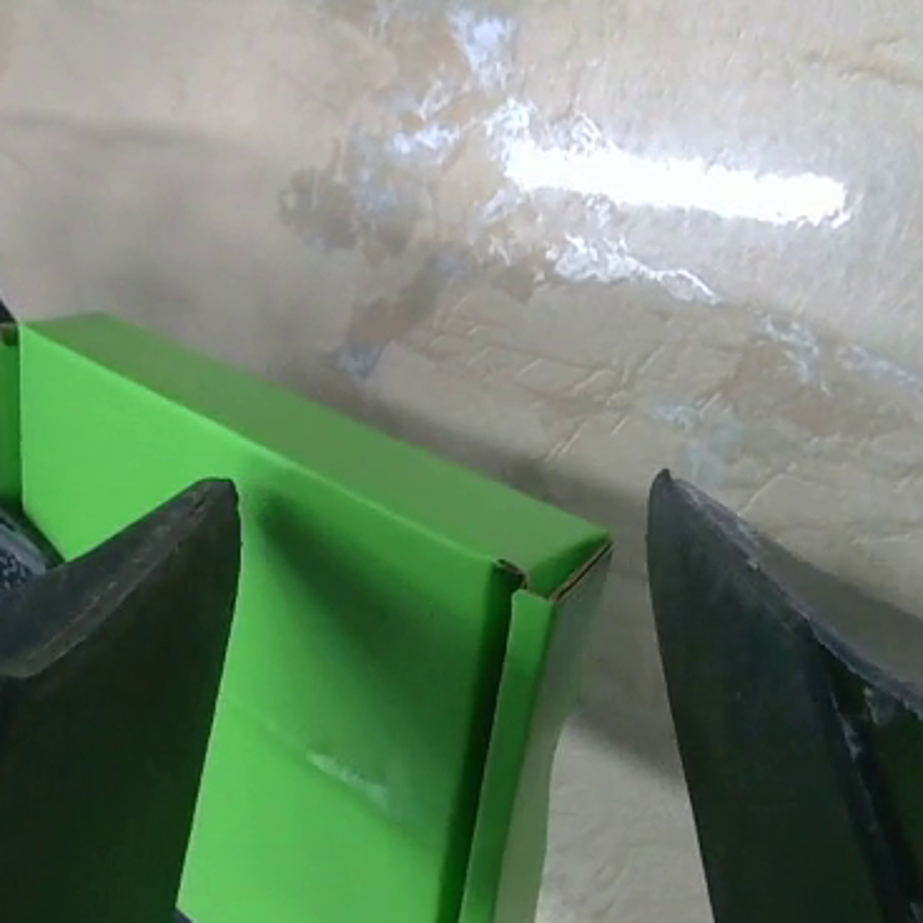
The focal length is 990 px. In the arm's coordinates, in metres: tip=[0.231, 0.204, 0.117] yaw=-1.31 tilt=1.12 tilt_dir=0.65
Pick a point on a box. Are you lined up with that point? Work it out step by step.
Box: pixel (417, 600)
Where the gripper would land if lowered vertically: (436, 495)
Offset right in the image ≈ 0.005 m
Offset up in the image ≈ -0.015 m
Image right, in the arm's axes = (cos(yaw), sin(yaw)) = (cos(-1.31), sin(-1.31)) = (0.258, -0.966)
Image up, in the arm's axes = (-sin(yaw), cos(yaw)) = (0.966, 0.258)
Move = offset right × image right + offset up × image up = 0.005 × (0.258, -0.966) + (-0.015) × (0.966, 0.258) = (-0.013, -0.009) m
Target = tip + move = (0.231, 0.204) + (-0.013, -0.009) = (0.218, 0.195) m
Distance to move = √((-0.013)² + (-0.009)²) = 0.016 m
Lined up (within 0.02 m)? 0.016 < 0.02, so yes
